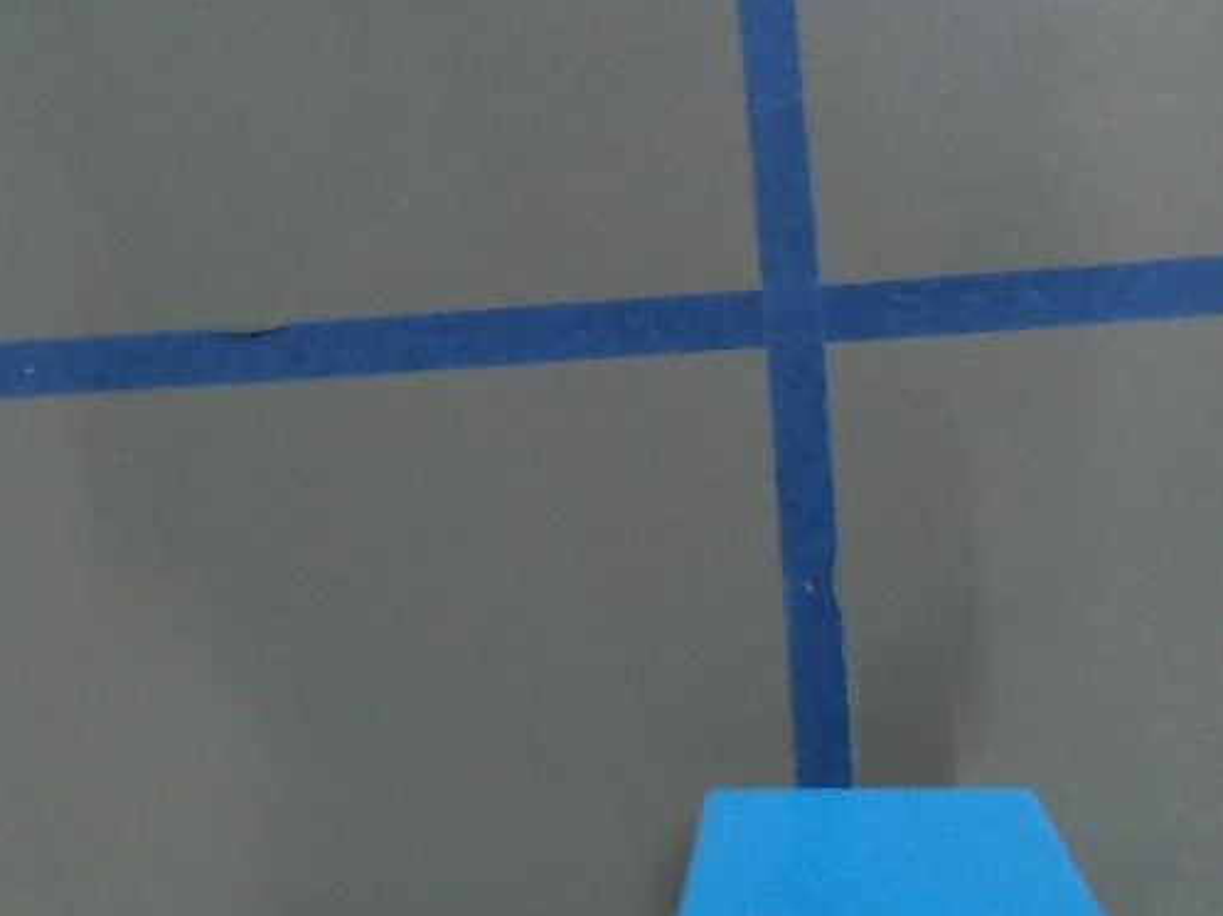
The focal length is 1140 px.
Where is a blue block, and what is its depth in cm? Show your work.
Location: (823, 895)
Opposite edges: (685, 893), (1088, 893)
Size in the image = 1088 - 685 = 403 px
True size ≈ 4.9 cm
Distance = focal length × true size / size in the image = 1140 × 4.9 / 403 = 13.9 cm
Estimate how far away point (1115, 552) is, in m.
0.196
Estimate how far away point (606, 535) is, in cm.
20.0
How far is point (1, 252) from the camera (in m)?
0.203
